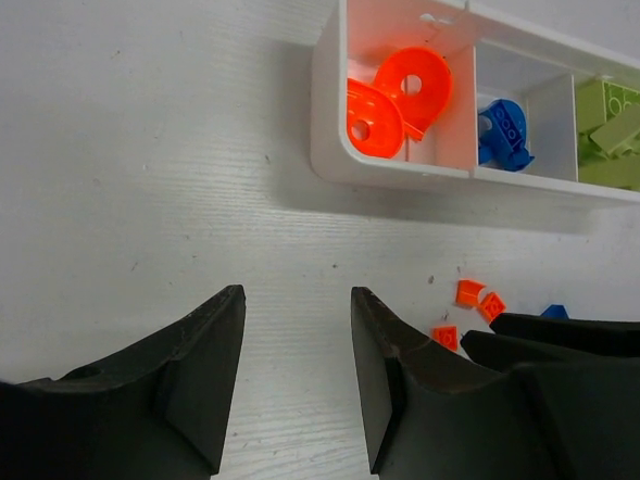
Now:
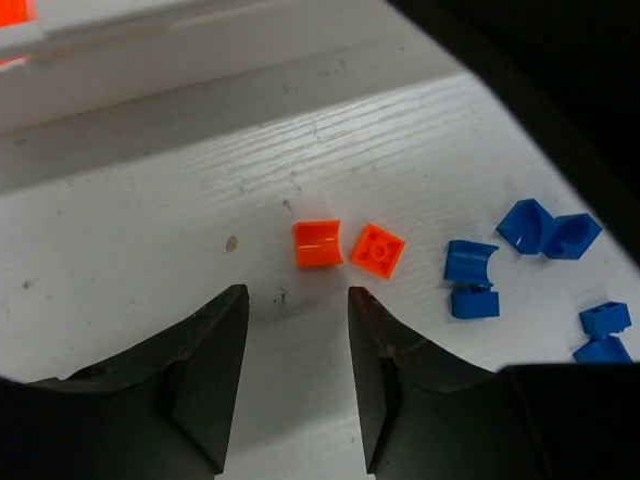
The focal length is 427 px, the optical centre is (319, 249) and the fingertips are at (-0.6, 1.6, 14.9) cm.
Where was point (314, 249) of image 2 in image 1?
[467, 295]
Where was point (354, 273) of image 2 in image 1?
[479, 314]
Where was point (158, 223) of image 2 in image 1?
[402, 256]
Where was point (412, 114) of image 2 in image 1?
[518, 244]
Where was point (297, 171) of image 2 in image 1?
[466, 253]
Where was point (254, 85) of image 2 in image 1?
[458, 203]
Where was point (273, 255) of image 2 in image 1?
[446, 292]
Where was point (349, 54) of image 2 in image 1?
[499, 205]
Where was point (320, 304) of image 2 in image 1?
[462, 325]
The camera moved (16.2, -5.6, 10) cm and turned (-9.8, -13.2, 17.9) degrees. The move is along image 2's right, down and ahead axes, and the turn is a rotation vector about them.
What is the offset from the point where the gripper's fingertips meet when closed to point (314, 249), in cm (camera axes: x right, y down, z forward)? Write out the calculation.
Match in image 1: (467, 295)
Lens distortion: small
With the camera's turn undone = (467, 295) rotated by (9.8, 13.2, -17.9) degrees = (585, 153)
Shift in x = 585 - 314 = 271 px
Pixels from centre = 585 - 319 = 266 px
Depth = (focal length * move right - pixels from centre * move ahead) / shift = (427 * 16.2 - 266 * 10) / 271 = (6917.4 - 2660) / 271 = 4257.4 / 271 = 15.7 cm
Right of the camera = (x - centre x) * depth / focal length = (314 - 319) * 15.7 / 427 = -0.2 cm
Down from the camera = (y - centre y) * depth / focal length = (249 - 249) * 15.7 / 427 = 0.0 cm
Offset = (right, down, depth) - fingertips = (-0.2, 0.0, 15.7) - (-0.6, 1.6, 14.9) = (0.4, -1.6, 0.8) cm
Between the fingers? no
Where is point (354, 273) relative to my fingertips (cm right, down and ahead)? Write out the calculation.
Match in image 1: (479, 314)
Lens distortion: small
With the camera's turn undone = (479, 314) rotated by (9.8, 13.2, -17.9) degrees = (605, 169)
Shift in x = 605 - 354 = 251 px
Pixels from centre = 605 - 319 = 286 px
Depth = (focal length * move right - pixels from centre * move ahead) / shift = (427 * 16.2 - 286 * 10) / 251 = (6917.4 - 2860) / 251 = 4057.4 / 251 = 16.2 cm
Right of the camera = (x - centre x) * depth / focal length = (354 - 319) * 16.2 / 427 = 1.3 cm
Down from the camera = (y - centre y) * depth / focal length = (273 - 249) * 16.2 / 427 = 0.9 cm
Offset = (right, down, depth) - fingertips = (1.3, 0.9, 16.2) - (-0.6, 1.6, 14.9) = (1.9, -0.7, 1.3) cm
Between the fingers? maybe
